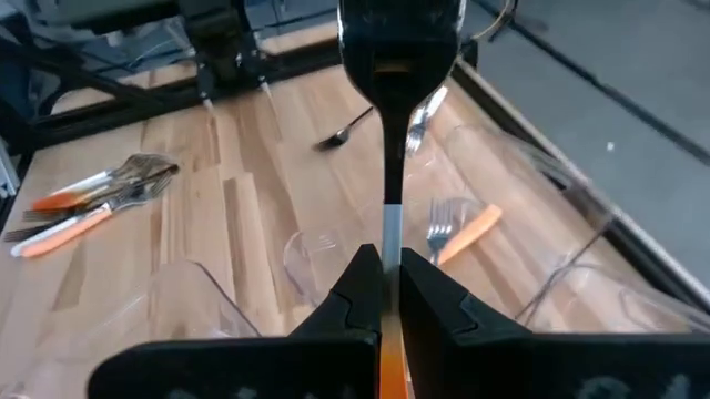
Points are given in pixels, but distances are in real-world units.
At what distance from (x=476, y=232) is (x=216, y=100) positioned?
0.516 meters

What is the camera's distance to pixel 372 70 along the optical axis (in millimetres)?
93

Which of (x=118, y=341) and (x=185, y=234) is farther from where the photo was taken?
(x=185, y=234)

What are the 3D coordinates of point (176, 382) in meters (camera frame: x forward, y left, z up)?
(0.035, 0.018, -0.018)

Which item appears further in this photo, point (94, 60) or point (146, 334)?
point (94, 60)

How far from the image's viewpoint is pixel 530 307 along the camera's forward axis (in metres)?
0.358

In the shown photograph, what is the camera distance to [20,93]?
54.45 inches

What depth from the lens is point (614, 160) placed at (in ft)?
5.228

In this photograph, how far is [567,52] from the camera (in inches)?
85.20

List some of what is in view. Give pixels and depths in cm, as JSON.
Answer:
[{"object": "orange-handled metal spoon", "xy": [399, 34], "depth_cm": 9.0}]

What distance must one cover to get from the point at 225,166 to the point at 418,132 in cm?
29.4

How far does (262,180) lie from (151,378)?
1.632ft

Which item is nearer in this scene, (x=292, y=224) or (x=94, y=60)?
(x=292, y=224)

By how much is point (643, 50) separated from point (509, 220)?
95.12 inches

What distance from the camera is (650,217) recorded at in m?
1.396

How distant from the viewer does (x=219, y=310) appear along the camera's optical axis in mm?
393

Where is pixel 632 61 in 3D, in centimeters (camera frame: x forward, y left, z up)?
(204.0, -155.4, 79.0)

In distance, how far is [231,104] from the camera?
0.648m
